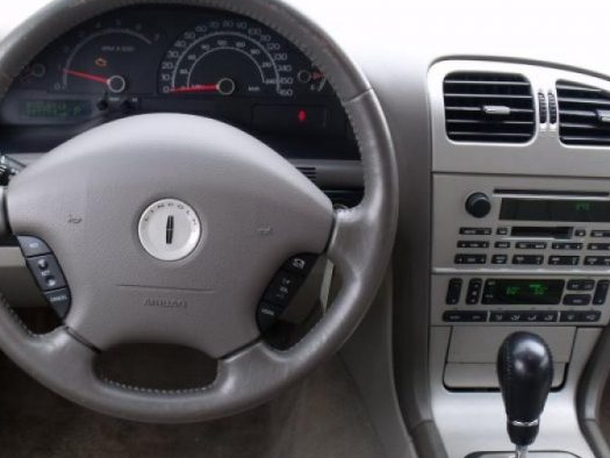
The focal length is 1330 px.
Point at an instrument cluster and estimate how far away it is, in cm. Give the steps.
Pixel: (174, 83)
Edges: (18, 79), (331, 90)
Apparent size = √((331 − 18)² + (90 − 79)²) = 313 px
Real size ≈ 31.4 cm
Depth = focal length × real size ÷ apparent size = 1330 × 31.4 ÷ 313 = 133.4 cm
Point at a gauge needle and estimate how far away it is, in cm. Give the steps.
Pixel: (107, 80)
Edges: (64, 70), (127, 86)
Apparent size = √((127 − 64)² + (86 − 70)²) = 65 px
Real size ≈ 6.5 cm
Depth = focal length × real size ÷ apparent size = 1330 × 6.5 ÷ 65 = 133.0 cm
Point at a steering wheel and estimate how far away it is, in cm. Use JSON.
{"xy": [167, 221], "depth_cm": 114.1}
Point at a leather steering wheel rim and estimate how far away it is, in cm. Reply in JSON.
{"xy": [73, 352], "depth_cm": 115.7}
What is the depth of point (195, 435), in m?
1.650
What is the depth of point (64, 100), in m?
1.343
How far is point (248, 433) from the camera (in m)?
1.651
